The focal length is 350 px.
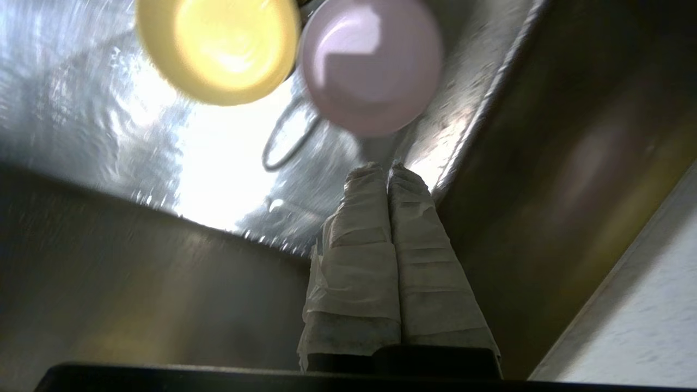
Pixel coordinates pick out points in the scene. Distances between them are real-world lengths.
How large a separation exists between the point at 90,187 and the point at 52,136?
0.06 metres

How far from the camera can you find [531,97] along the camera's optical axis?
296 millimetres

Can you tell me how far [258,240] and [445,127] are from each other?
22.8cm

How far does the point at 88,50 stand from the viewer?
307mm

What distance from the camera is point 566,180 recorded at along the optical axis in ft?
0.79

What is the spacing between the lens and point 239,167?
351 millimetres

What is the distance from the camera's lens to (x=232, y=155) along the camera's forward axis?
346 millimetres

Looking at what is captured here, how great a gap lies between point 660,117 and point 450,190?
18.0 centimetres

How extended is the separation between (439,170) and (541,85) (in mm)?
119

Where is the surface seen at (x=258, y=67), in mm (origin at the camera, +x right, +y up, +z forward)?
(-79, 112, 303)

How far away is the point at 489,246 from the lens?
287 millimetres

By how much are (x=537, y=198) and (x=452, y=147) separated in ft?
0.38

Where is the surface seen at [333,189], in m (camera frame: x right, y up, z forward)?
(-0.017, 0.008, 0.365)

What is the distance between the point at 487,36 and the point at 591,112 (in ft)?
0.41

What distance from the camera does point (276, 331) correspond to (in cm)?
31.7

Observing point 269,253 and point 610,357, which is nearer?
point 610,357

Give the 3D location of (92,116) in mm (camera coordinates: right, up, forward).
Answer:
(-239, 74, 322)

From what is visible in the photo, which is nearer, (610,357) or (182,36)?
(610,357)

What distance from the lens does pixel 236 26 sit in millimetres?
292

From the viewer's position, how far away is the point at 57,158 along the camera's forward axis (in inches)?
13.00
